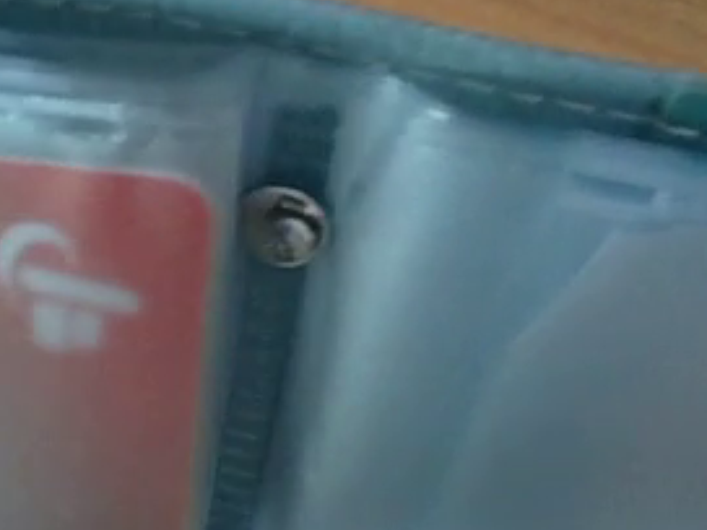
Depth reading at pixel (227,494)? Measure in metres. Answer in JSON.
Answer: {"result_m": 0.084}
In the actual world, pixel (227,494) is how far from pixel (362,177)? Measure in metres. Answer in JSON.
Answer: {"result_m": 0.032}
Estimate the distance from the camera to pixel (630,87). Measure in metres. Answer in JSON.
Answer: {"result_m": 0.064}
From this vantage point, how far off is pixel (209,48)? Measure in metres. Answer in JSON.
Answer: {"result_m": 0.062}
